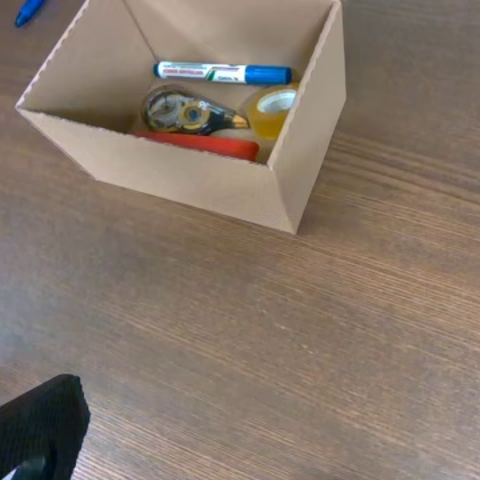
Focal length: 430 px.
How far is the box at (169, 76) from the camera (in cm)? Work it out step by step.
True size ≈ 21.1 cm
Edge pixels: (56, 46), (335, 122)
Size in pixels = √((335 - 56)² + (122 - 46)²) = 289 px
Depth = focal length × true size / size in pixels = 430 × 21.1 / 289 = 31.4 cm
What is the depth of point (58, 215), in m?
0.378
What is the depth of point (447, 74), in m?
0.374
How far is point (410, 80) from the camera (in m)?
0.377
